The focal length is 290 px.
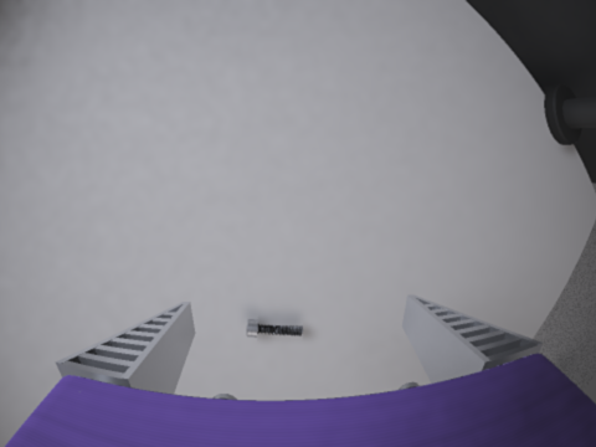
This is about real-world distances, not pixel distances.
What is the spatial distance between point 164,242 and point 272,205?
11.3 centimetres

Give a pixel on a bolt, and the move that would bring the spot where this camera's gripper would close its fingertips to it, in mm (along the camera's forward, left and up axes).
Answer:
[272, 329], offset (179, 26, -73)

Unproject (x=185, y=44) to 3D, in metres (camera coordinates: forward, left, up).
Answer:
(0.232, 0.106, 0.175)

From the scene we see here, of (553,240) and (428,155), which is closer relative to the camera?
(428,155)

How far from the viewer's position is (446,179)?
28.6cm

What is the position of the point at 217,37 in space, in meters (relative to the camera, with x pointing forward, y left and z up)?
(0.234, 0.074, 0.179)

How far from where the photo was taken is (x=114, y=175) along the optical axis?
0.25 meters

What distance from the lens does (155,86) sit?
236 millimetres

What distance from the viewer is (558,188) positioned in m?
0.31

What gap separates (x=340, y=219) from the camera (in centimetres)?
28.0

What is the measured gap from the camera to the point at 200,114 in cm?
24.7

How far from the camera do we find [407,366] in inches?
12.86

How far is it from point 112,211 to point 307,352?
25.6cm

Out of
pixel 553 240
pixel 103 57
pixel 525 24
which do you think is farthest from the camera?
pixel 553 240

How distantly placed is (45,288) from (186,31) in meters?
0.34

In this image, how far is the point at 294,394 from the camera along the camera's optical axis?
31.5cm

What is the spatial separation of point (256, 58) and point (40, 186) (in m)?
0.28
